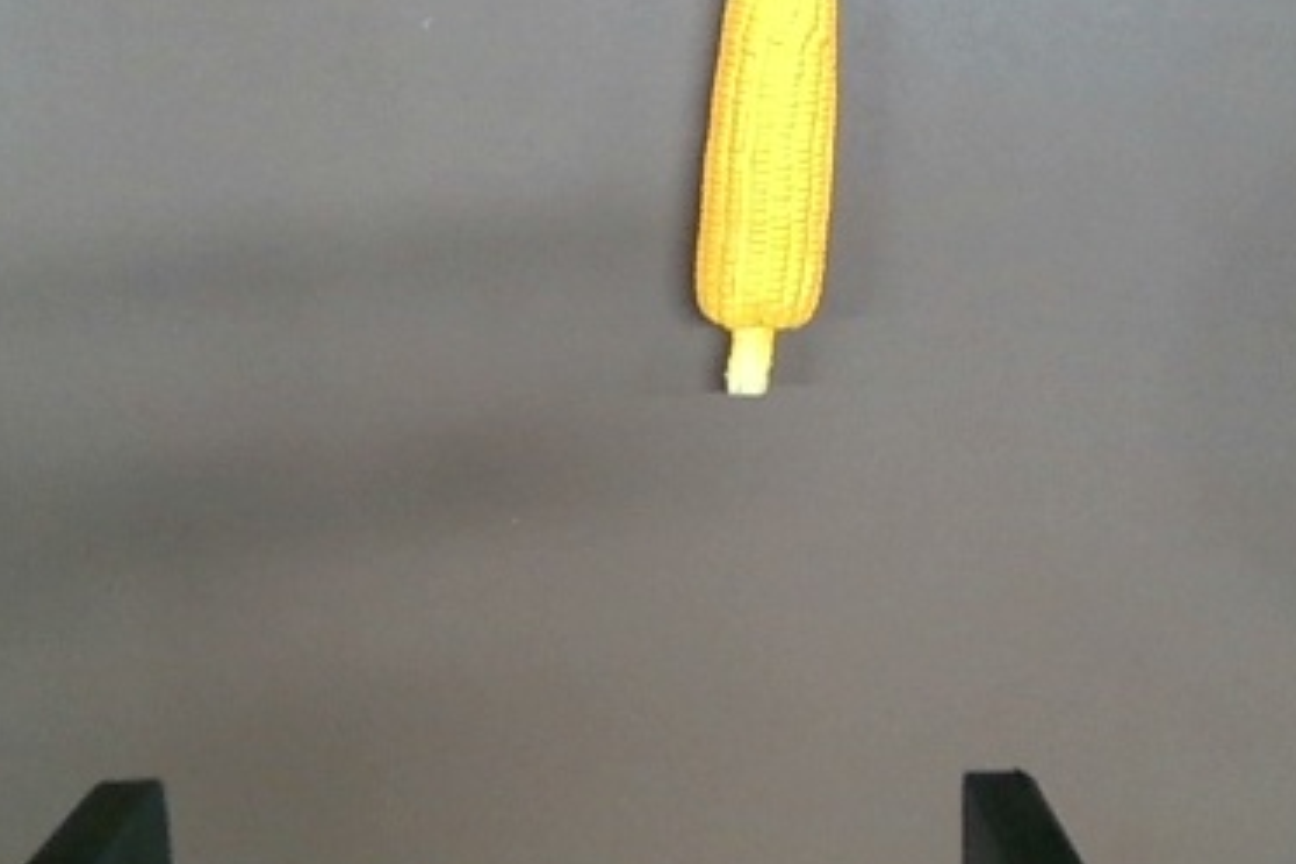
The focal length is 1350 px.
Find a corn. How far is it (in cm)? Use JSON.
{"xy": [771, 137], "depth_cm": 51.3}
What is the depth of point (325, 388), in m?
0.57
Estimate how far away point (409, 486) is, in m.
0.58
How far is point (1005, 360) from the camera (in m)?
0.56
